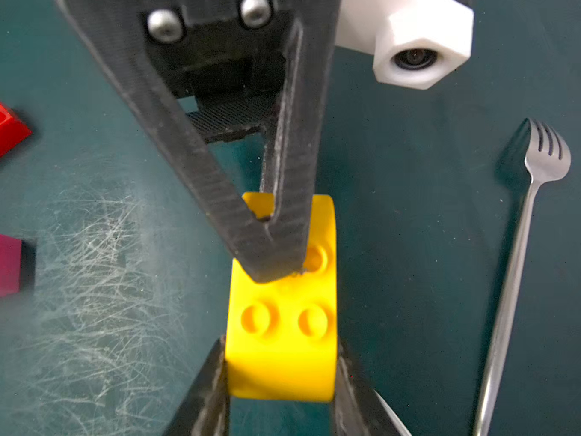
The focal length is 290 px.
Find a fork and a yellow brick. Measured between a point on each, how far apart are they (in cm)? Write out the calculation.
Fork: pixel (546, 154), depth ≈ 20.3 cm
Yellow brick: pixel (281, 326), depth ≈ 8.6 cm
Difference across the image ≈ 20.1 cm
Depth difference = 20.3 - 8.6 = 11.7 cm
Total distance = √(difference across the image² + depth difference²) = √(20.1² + 11.7²) = 23.3 cm
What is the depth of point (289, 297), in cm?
8.8
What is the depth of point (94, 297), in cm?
17.7
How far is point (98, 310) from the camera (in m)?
0.174
